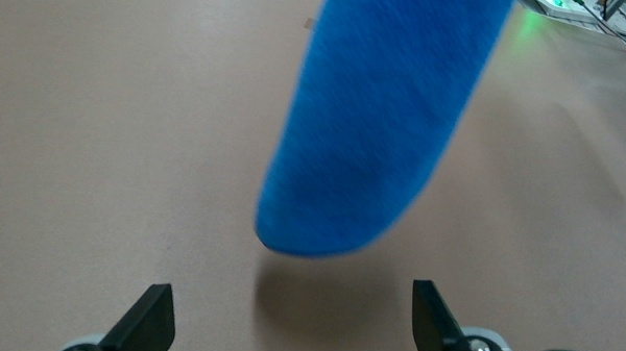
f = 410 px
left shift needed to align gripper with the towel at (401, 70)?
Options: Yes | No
No
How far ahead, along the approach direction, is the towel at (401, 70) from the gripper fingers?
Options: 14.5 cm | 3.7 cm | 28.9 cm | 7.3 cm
3.7 cm
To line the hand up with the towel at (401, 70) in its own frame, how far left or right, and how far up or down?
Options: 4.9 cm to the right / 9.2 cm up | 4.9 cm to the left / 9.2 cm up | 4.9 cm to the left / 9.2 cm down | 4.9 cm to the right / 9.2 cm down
4.9 cm to the right / 9.2 cm up
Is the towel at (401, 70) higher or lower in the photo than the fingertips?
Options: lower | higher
higher
